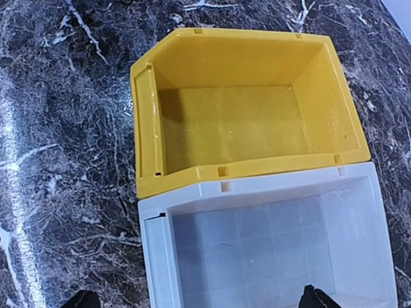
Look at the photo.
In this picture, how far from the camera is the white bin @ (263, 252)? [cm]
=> Roughly 25.1 cm.
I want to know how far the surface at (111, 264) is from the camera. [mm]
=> Roughly 228 mm.
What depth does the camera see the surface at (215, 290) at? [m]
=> Roughly 0.235 m.
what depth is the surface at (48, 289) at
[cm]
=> Roughly 21.1 cm.
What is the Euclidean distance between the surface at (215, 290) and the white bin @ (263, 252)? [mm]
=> Roughly 53 mm.
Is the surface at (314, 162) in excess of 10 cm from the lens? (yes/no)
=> Yes.
